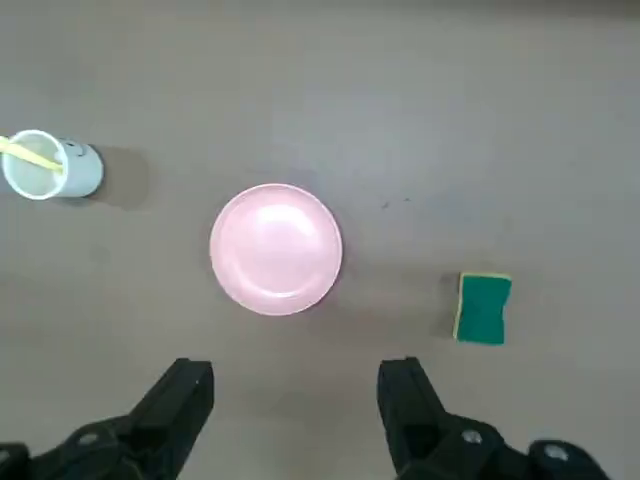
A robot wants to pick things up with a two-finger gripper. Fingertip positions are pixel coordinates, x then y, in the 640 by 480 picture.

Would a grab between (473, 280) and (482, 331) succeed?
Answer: No

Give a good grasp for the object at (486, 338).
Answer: [[449, 303], [505, 308]]

